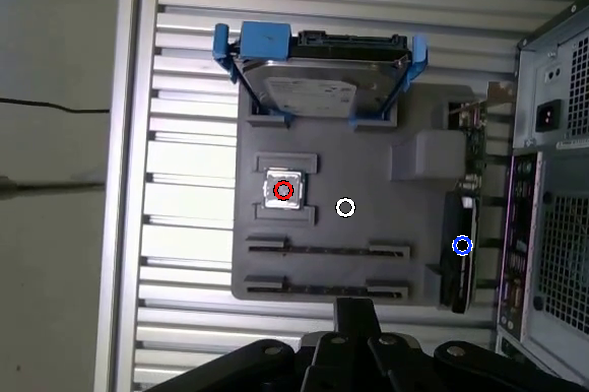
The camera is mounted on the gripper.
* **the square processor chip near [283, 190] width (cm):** 3.5
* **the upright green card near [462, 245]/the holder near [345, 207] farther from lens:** holder
